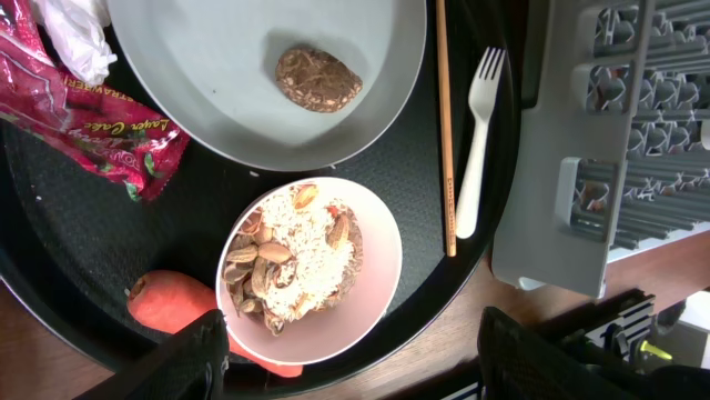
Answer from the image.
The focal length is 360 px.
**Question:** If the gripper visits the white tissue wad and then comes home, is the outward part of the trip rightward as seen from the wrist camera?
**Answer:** no

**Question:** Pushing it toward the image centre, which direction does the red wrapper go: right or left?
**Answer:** right

